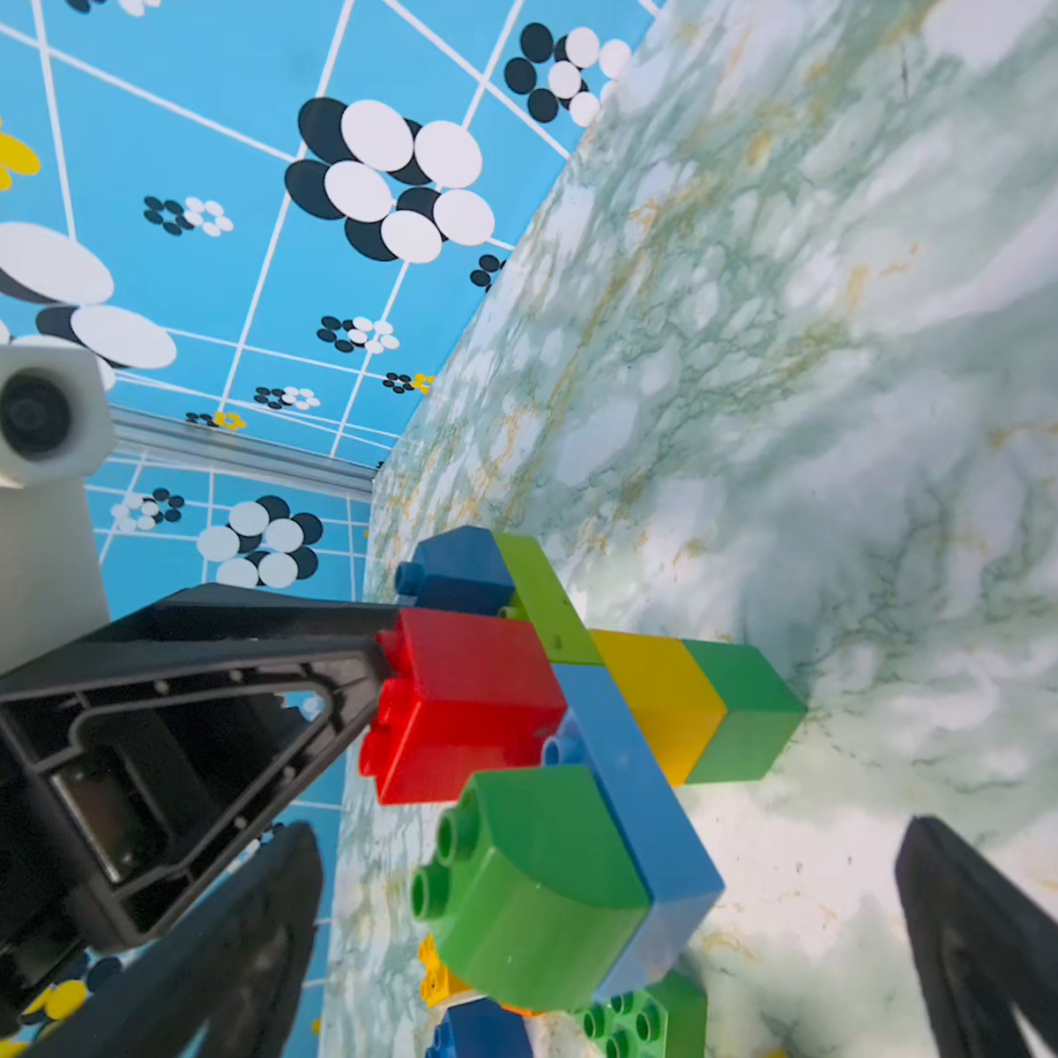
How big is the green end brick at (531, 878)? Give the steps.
Physical span ≈ 4.1 cm
Endpoints: (442, 818), (627, 942)
Span in the image = √((627 - 442)² + (942 - 818)²) = 223 px
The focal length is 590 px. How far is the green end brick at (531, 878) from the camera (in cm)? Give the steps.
Depth = focal length · physical span / span in the image = 590 · 4.1 / 223 = 10.8 cm
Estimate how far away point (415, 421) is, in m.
0.67
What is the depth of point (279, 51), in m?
0.43
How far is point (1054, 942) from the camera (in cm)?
7.0
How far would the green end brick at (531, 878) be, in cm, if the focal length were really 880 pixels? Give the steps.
Depth = focal length · physical span / span in the image = 880 · 4.1 / 223 = 16.2 cm
